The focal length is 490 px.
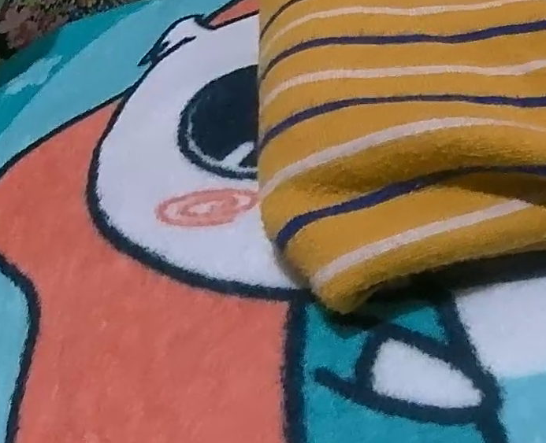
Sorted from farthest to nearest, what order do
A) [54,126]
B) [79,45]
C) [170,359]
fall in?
[79,45], [54,126], [170,359]

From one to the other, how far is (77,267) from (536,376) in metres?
0.205

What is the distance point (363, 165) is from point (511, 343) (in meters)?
0.081

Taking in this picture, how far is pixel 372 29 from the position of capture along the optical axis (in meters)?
0.192

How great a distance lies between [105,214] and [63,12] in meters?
0.283

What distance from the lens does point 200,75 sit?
28.7 centimetres

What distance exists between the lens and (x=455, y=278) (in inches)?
6.73

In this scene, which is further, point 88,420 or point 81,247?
point 81,247

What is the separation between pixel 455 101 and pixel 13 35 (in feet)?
1.332

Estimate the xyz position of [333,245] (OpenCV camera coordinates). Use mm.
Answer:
(19, 8, 152)

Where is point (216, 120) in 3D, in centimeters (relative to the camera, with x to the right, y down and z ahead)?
(-3.1, -5.5, 25.8)

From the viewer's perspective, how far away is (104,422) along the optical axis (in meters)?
0.171

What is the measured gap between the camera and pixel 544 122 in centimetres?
14.8

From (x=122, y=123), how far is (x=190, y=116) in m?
0.048

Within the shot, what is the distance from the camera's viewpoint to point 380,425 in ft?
0.477

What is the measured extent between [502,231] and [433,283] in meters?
0.036

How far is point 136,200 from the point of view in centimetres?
23.7

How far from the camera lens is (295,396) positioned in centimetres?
15.9

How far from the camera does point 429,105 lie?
15.8cm

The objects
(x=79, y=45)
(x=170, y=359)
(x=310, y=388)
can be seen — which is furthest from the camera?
(x=79, y=45)

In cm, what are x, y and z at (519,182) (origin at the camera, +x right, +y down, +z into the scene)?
(8.0, -1.6, 14.7)

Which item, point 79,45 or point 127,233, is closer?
point 127,233
